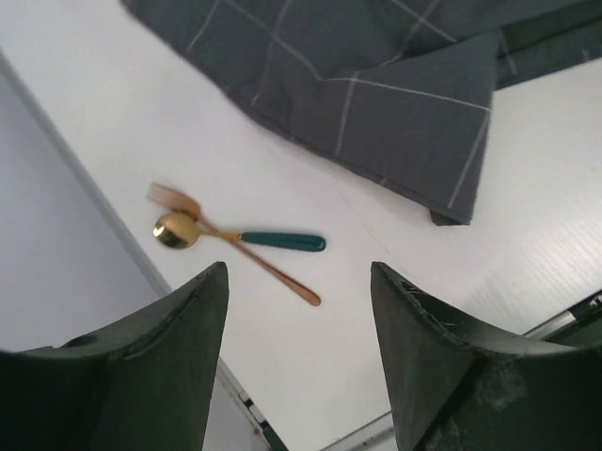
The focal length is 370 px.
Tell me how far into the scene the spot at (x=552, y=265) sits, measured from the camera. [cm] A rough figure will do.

27 centimetres

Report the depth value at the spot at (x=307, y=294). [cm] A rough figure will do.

35 centimetres

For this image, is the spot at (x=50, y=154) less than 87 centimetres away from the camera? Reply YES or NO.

YES

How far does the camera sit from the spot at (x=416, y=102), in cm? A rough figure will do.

26 centimetres

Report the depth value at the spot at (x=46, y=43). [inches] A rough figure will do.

17 inches

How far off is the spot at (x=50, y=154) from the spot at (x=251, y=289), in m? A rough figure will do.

0.36 metres

